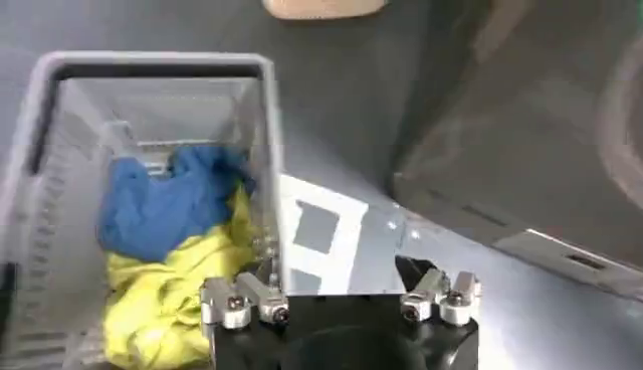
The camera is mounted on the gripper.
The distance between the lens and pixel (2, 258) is 33.0cm.
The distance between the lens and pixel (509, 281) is 64.0cm.
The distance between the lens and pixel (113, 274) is 48.1cm.
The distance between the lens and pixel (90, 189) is 48.0cm.
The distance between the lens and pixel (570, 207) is 46.3cm.
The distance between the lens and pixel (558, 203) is 46.7cm.
